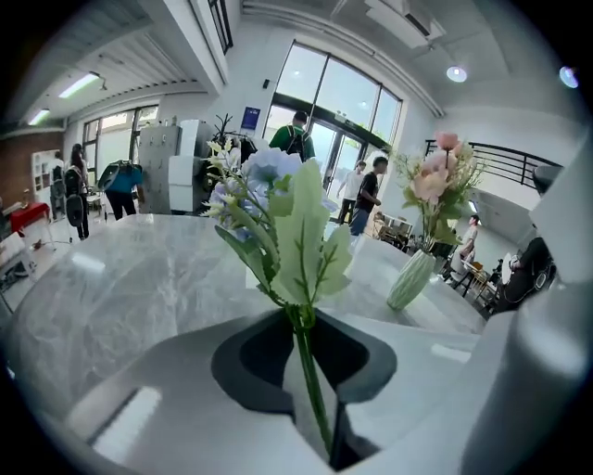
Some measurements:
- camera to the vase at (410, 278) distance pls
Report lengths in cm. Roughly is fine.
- Around 22 cm
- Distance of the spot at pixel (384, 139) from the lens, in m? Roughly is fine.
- Around 3.09 m
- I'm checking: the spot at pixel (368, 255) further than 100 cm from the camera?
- No
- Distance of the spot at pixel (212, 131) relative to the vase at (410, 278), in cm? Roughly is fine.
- Around 345 cm
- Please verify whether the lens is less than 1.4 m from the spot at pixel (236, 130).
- No
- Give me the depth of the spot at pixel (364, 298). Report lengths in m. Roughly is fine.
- Around 0.27 m
